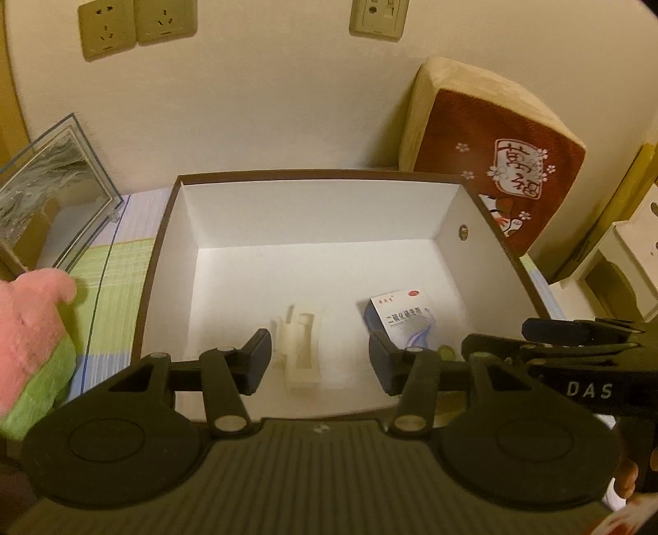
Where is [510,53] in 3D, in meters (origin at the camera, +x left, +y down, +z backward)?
(-0.360, -0.393, -0.399)

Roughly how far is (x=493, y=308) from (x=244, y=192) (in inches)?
12.01

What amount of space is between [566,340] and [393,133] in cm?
44.2

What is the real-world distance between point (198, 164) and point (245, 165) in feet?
0.253

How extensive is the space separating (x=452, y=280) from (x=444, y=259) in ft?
0.113

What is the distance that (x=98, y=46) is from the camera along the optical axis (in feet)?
0.825

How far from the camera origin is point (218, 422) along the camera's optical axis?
0.060 meters

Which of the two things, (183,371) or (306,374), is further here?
(306,374)

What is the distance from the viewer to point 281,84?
0.391 meters

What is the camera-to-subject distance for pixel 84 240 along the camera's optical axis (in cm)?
34.9

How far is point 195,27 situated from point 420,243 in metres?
0.437

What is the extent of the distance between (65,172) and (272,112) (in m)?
0.322

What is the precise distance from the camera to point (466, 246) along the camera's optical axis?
1.162ft

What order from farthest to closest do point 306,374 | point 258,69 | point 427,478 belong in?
point 258,69, point 306,374, point 427,478

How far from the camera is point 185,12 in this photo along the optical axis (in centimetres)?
26.8

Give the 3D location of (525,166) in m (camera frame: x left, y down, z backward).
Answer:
(-0.261, -0.120, -0.315)

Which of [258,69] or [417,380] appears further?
[258,69]

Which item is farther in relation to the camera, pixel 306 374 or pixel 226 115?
pixel 226 115

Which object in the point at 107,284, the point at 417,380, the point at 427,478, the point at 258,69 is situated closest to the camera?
the point at 427,478

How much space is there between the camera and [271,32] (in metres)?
0.327

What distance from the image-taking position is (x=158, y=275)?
9.09 inches

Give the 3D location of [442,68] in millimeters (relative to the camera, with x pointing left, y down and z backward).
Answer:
(-169, -267, -342)

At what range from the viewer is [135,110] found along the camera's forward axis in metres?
0.347
